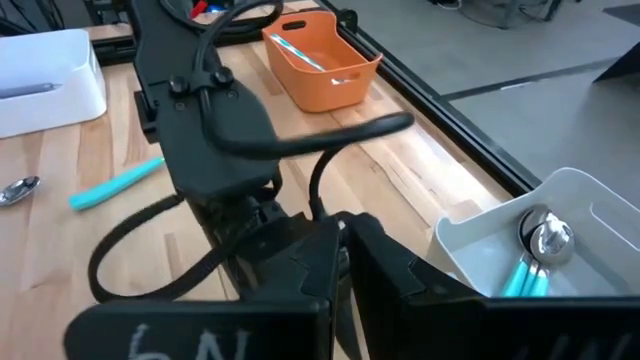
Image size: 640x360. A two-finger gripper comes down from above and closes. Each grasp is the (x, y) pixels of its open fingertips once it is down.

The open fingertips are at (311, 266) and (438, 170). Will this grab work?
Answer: No

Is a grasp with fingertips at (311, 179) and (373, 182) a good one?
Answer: No

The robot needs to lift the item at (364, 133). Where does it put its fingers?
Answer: [[336, 159], [349, 205]]

